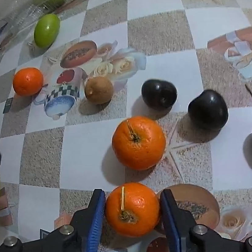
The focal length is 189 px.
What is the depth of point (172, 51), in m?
0.157
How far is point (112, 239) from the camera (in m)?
0.137
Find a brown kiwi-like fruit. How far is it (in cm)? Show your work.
Pixel: (98, 90)
Opposite edges: (84, 92), (114, 88)
Size in pixels = sqrt((114 - 84)^2 + (92 - 88)^2) = 30 px
Real size: about 2.6 cm
Depth = focal length * real size / size in pixels = 189 * 2.6 / 30 = 16.4 cm
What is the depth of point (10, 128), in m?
0.221
